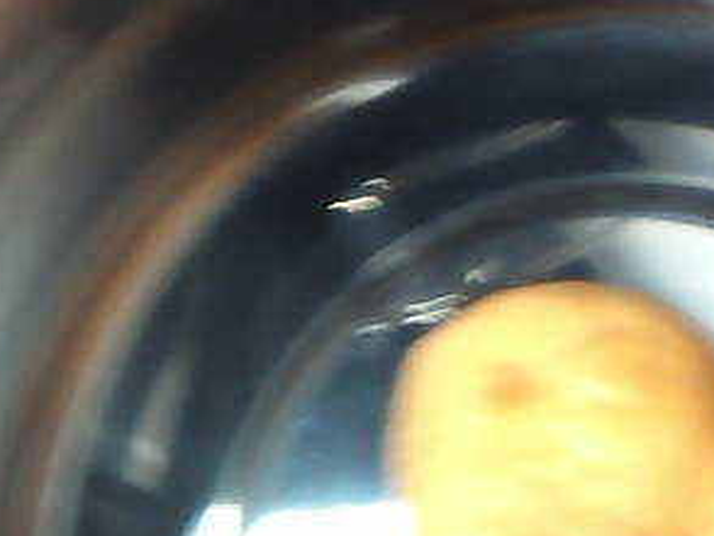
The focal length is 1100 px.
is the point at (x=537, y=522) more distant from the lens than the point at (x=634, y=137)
no
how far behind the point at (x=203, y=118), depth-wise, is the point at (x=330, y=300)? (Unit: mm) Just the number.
27
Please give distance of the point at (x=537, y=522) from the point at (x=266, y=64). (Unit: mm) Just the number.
71
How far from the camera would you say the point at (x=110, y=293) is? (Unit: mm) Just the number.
161
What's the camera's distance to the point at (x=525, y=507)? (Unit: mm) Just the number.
119
